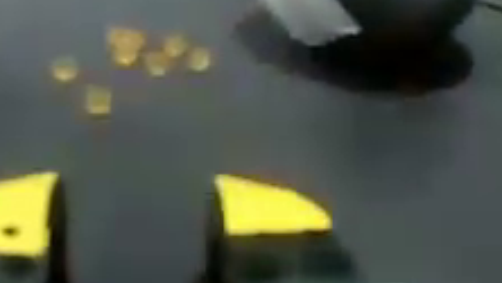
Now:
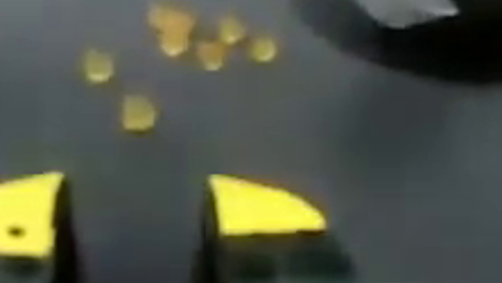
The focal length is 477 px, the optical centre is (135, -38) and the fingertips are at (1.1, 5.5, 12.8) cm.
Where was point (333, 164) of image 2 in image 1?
[261, 159]
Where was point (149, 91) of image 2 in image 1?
[106, 87]
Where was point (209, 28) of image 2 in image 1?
[156, 43]
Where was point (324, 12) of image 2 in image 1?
[258, 36]
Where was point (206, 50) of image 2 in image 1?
[152, 59]
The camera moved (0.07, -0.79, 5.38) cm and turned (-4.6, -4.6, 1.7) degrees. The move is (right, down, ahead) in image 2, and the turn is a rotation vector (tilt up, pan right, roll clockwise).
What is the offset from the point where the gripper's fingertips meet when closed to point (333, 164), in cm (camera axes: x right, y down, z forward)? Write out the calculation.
In image 1: (261, 159)
Lens distortion: too large to triangulate
Depth by eye ≈ 16.3 cm
Right of the camera ≈ 7.7 cm
Down from the camera ≈ 7.9 cm
Offset = (right, down, depth) − fingertips = (7.7, 7.9, 16.3) − (1.1, 5.5, 12.8) = (6.6, 2.4, 3.5) cm
Would closing now pinch that exact spot? no
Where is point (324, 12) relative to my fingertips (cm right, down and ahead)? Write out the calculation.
In image 1: (258, 36)
Lens distortion: too large to triangulate
Depth by eye ≈ 30.9 cm
Right of the camera ≈ 13.0 cm
Down from the camera ≈ 3.5 cm
Offset = (right, down, depth) − fingertips = (13.0, 3.5, 30.9) − (1.1, 5.5, 12.8) = (11.9, -2.0, 18.1) cm
Would closing now pinch that exact spot? no
